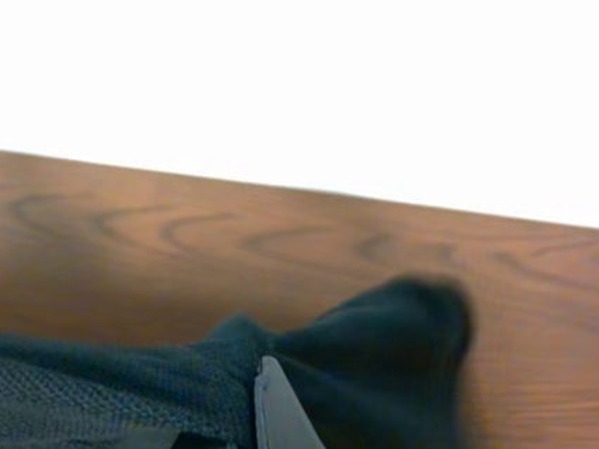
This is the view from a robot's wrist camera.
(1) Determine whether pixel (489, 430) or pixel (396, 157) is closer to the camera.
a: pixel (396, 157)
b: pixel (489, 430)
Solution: b
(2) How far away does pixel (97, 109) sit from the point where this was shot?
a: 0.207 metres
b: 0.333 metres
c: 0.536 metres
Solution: c
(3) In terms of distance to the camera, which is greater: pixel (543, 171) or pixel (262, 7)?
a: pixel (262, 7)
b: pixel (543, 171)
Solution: b
